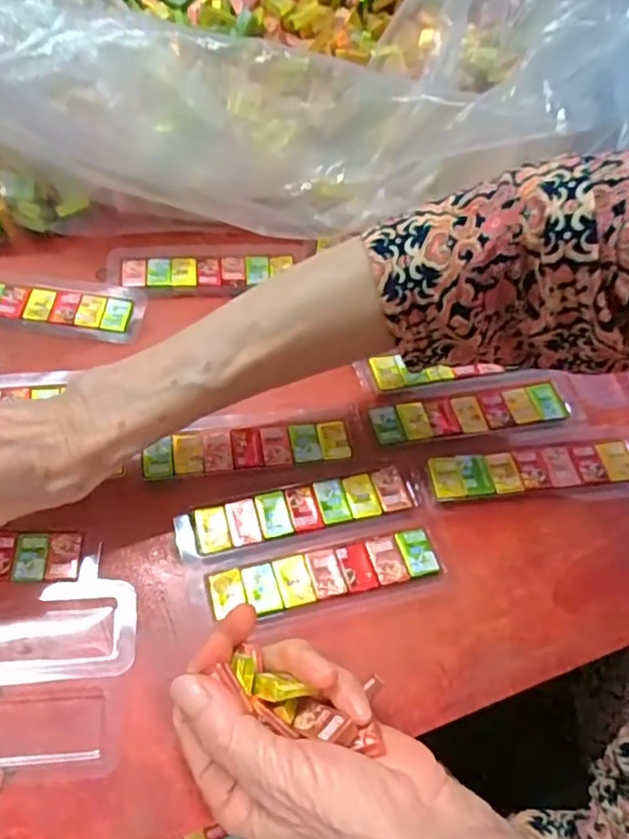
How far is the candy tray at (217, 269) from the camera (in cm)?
39.9
